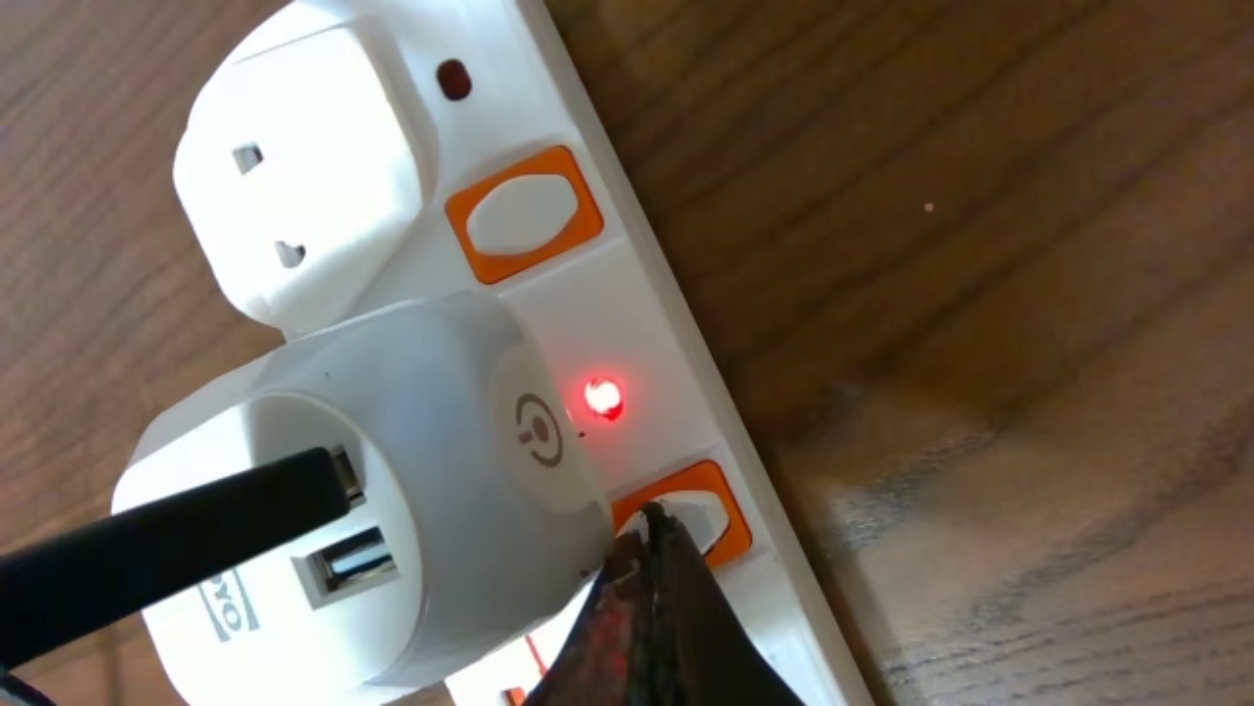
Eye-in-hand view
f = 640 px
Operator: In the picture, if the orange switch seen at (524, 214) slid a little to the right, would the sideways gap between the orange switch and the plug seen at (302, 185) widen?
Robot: Yes.
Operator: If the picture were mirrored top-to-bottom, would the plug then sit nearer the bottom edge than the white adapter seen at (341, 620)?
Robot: Yes.
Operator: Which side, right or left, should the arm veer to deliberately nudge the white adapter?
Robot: Left.
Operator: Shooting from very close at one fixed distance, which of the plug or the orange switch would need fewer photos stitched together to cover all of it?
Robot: The orange switch.
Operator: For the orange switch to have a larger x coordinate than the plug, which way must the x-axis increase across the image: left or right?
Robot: Right.
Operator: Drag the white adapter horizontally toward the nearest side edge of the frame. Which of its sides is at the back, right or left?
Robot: Right.
